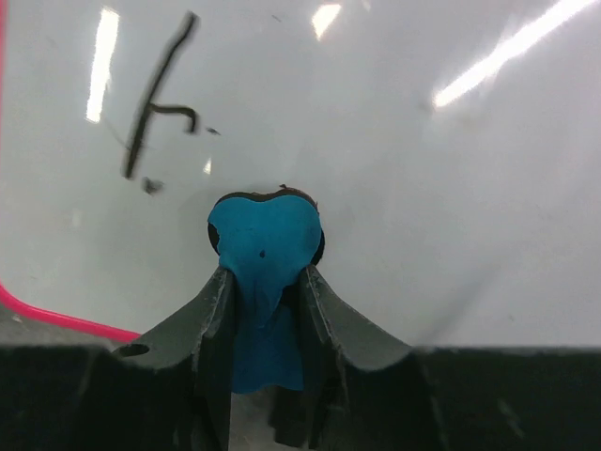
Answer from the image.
**In this image, is pixel [1, 286] over 300 millimeters away from the camera? Answer yes or no.**
No

**What depth would a depth sensor at the camera report for pixel [254, 218] (mm)?**
Its depth is about 132 millimeters.

**i need the depth for pixel [484, 289]
Give it in mm.**
I'd say 145 millimeters.

**Give me the depth of pixel [66, 222]. Give it in mm.**
Estimated at 141 millimeters.

**Give me the range from the camera to pixel [506, 25]. Give it in mm.**
That's 119 millimeters.

**Which one's further back, pixel [420, 52] or pixel [251, 426]?**
Pixel [251, 426], I'd say.

